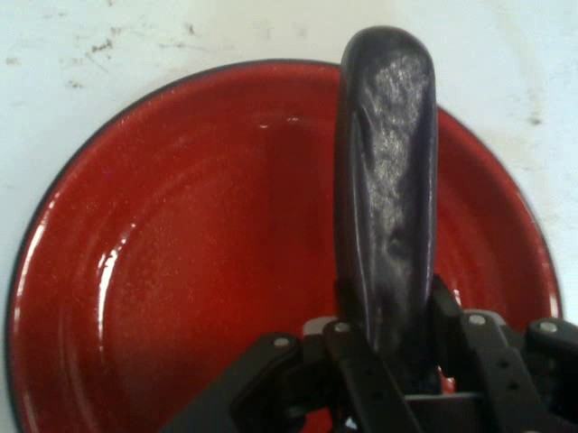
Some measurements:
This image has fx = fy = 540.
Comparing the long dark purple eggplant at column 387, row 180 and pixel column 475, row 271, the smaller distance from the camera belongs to the long dark purple eggplant at column 387, row 180.
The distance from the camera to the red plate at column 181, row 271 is 27.0 cm.
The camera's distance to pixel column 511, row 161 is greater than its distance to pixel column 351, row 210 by 13.5 cm.
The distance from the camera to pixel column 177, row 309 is 26.6 cm.
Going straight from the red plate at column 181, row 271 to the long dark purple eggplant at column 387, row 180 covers 13.8 cm.
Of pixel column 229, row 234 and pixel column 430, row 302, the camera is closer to pixel column 430, row 302.
